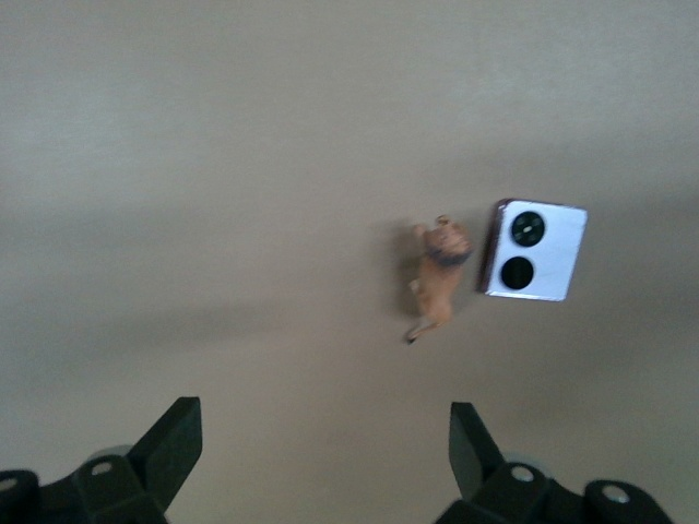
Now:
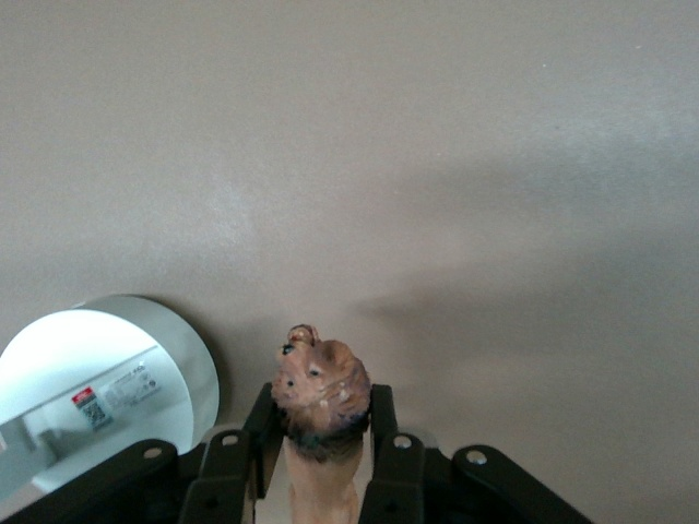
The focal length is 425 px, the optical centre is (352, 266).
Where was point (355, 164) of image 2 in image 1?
out of view
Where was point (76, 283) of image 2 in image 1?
out of view
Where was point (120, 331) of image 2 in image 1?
out of view
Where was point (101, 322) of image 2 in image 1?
out of view
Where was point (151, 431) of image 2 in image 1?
out of view
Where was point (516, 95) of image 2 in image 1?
out of view
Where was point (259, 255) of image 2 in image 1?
out of view
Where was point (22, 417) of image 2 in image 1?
out of view
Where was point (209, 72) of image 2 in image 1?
out of view
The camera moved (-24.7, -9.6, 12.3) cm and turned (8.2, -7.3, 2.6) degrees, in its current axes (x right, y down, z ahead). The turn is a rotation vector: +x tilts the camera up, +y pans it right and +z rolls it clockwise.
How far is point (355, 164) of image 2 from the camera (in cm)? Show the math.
Same point in image 1: out of view, so can't triangulate
Depth by eye ≈ 23.4 cm
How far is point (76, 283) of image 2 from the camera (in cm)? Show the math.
Same point in image 1: out of view, so can't triangulate
Depth by eye ≈ 25.5 cm
